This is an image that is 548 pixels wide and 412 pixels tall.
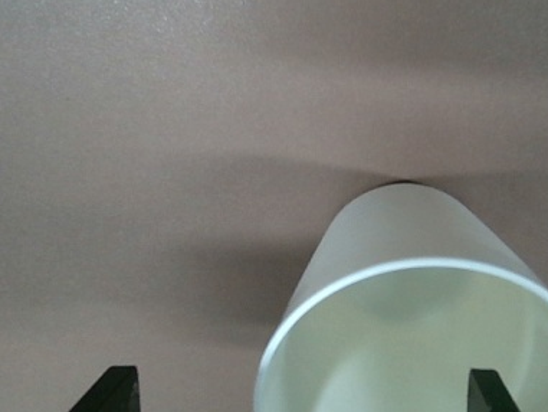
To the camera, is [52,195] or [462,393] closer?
[462,393]

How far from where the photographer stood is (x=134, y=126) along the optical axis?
0.638ft

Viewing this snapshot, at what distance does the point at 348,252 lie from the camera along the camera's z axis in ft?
0.420

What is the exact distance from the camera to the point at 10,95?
197 millimetres

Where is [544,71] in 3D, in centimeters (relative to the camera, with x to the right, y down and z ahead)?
(8.6, -4.3, 16.8)

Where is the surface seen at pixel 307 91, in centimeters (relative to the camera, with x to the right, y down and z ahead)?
(1.1, -3.7, 18.2)

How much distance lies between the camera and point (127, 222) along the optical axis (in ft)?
0.679

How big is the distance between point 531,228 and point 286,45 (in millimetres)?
105

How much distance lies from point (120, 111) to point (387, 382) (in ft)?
0.416

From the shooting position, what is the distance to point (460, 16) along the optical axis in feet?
0.547

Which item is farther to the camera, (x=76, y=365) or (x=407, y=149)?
(x=76, y=365)

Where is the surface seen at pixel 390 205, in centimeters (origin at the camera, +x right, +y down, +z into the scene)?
(3.4, 0.0, 15.9)

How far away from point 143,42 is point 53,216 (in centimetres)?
7.2

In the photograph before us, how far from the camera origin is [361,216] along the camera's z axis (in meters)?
0.159

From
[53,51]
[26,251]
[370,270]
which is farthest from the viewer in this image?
[26,251]

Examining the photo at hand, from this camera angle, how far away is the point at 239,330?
0.216 m

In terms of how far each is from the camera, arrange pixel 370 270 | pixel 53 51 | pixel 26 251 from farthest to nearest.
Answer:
pixel 26 251 → pixel 53 51 → pixel 370 270

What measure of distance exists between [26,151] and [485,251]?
16.0 cm

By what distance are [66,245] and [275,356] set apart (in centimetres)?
12.0

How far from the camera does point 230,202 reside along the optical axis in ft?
0.652

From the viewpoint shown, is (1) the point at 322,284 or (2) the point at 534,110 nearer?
(1) the point at 322,284

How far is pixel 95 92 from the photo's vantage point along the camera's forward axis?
0.192m
